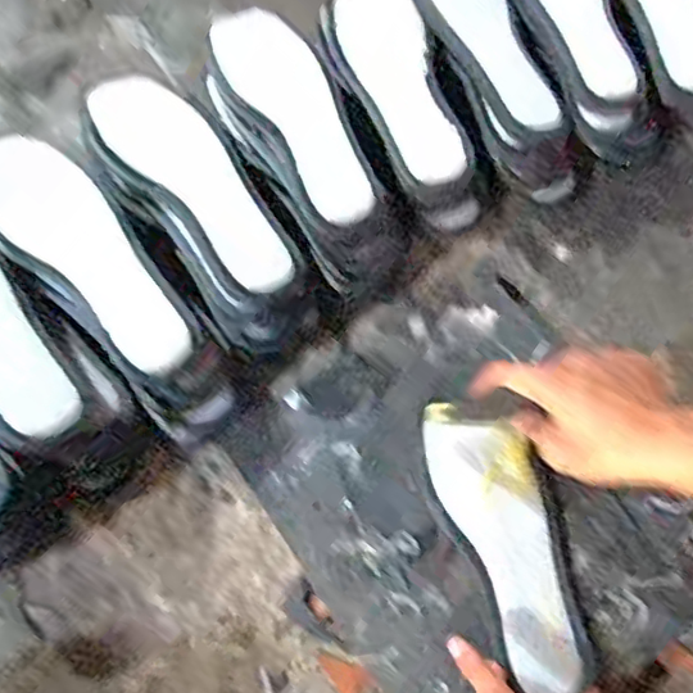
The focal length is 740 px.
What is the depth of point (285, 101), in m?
0.591
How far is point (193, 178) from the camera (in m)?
0.553
